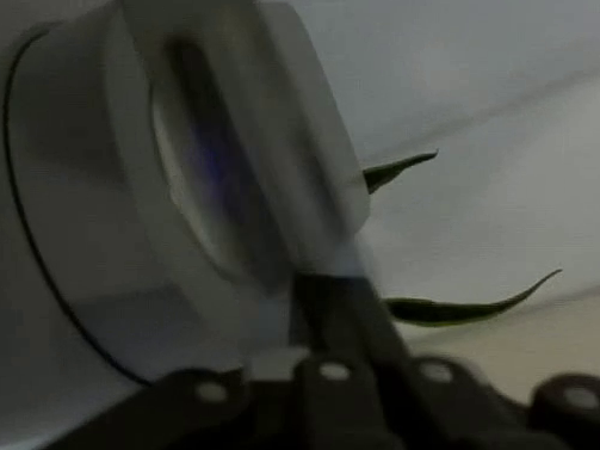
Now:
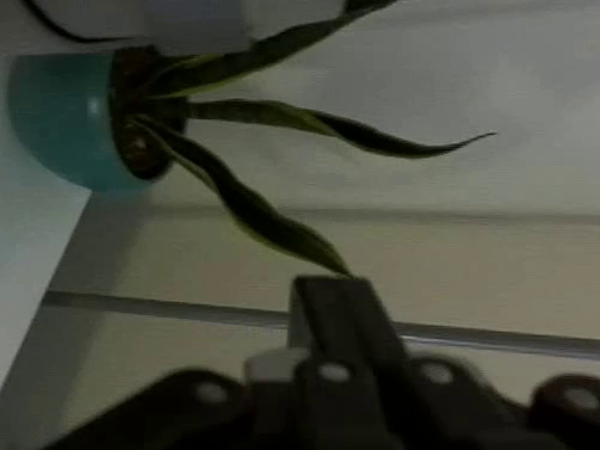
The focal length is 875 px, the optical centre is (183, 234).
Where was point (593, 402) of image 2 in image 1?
on the gripper
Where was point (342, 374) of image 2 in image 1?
on the gripper
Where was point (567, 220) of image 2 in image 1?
[591, 292]
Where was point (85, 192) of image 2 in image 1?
hidden
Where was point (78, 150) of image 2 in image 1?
hidden
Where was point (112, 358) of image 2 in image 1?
out of view
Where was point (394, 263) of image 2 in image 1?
hidden
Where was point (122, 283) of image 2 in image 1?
out of view
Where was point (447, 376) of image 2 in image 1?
on the gripper
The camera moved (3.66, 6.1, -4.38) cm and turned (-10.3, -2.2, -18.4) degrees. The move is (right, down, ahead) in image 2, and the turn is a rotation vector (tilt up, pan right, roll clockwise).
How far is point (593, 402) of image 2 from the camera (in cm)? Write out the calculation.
In image 1: it moves with the camera, so can't triangulate
Estimated depth ≈ 11.9 cm
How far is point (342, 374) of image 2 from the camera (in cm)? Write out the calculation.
In image 1: it moves with the camera, so can't triangulate
Estimated depth ≈ 12.7 cm
